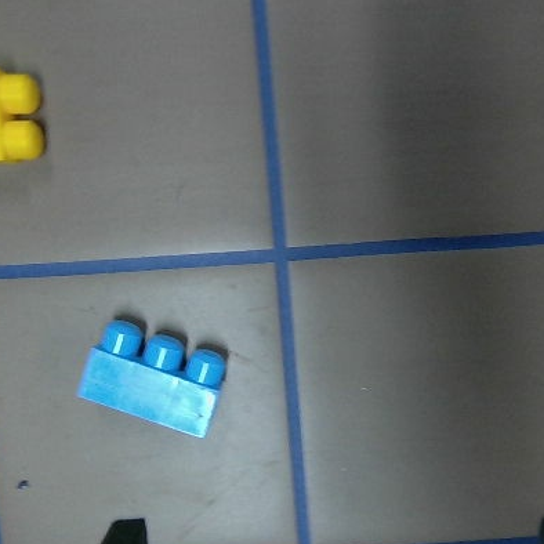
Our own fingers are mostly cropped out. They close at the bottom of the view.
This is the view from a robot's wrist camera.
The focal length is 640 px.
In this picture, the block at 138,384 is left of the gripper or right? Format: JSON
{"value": "left"}
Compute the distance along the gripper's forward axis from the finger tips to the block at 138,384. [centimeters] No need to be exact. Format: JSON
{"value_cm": 29}
